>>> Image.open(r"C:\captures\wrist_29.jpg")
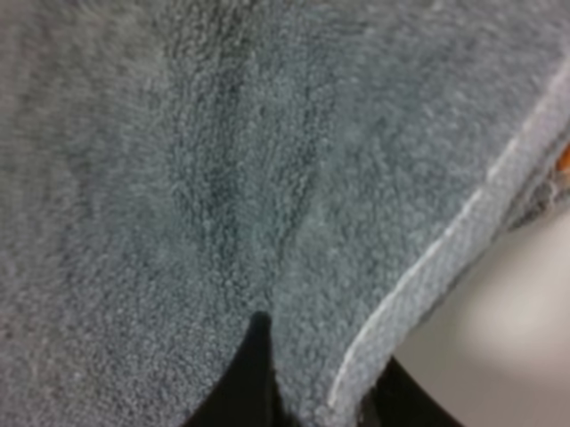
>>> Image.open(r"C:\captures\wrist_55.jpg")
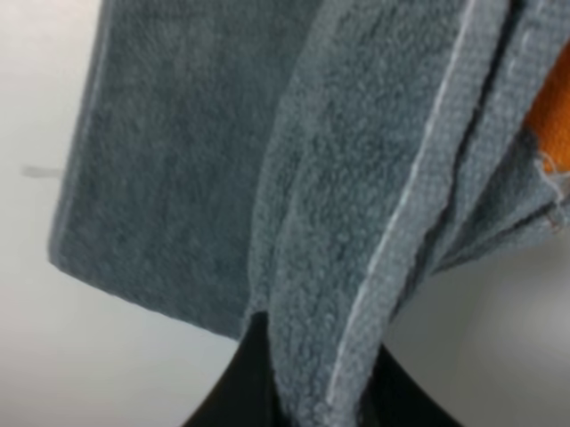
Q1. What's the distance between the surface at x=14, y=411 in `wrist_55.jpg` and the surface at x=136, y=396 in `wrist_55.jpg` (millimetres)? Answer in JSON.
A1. {"estimate_mm": 61}

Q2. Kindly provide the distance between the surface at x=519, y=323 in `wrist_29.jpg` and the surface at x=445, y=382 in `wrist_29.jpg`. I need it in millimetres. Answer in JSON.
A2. {"estimate_mm": 25}

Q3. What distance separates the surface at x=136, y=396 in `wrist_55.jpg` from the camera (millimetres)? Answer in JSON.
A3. {"estimate_mm": 270}

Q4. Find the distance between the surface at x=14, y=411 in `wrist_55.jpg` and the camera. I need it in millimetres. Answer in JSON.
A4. {"estimate_mm": 271}

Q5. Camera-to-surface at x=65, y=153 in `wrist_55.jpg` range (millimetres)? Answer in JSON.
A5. {"estimate_mm": 251}

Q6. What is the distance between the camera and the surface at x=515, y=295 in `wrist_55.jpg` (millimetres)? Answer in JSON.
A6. {"estimate_mm": 262}

